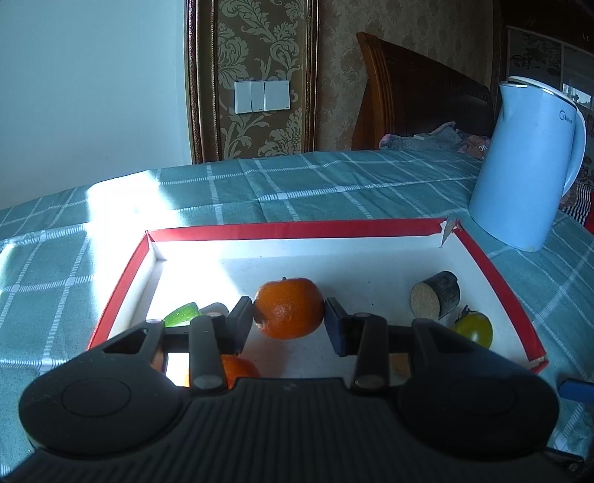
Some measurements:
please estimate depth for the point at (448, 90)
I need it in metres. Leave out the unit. 1.171
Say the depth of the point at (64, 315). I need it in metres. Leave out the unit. 0.183
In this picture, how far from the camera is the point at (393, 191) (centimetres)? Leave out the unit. 41.0
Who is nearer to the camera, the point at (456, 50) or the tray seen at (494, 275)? tray seen at (494, 275)
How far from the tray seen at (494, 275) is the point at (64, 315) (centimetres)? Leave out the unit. 39.5
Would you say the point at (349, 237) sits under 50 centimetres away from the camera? yes
